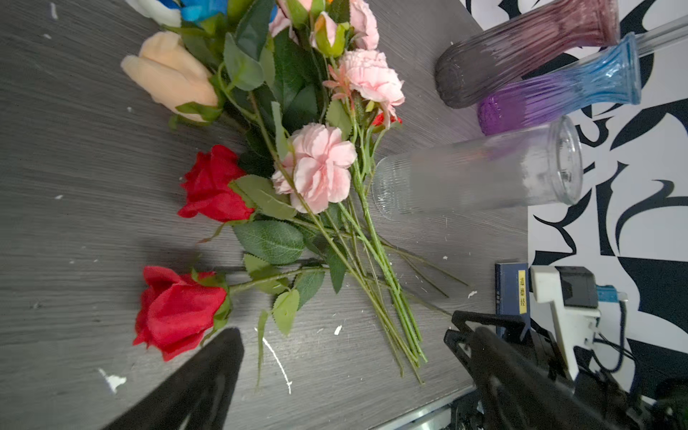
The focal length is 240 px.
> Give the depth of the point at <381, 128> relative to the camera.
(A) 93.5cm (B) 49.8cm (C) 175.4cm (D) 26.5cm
D
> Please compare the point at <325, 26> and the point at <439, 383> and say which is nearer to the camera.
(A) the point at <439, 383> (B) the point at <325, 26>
B
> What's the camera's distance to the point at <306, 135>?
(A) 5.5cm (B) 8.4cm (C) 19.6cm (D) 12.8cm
C
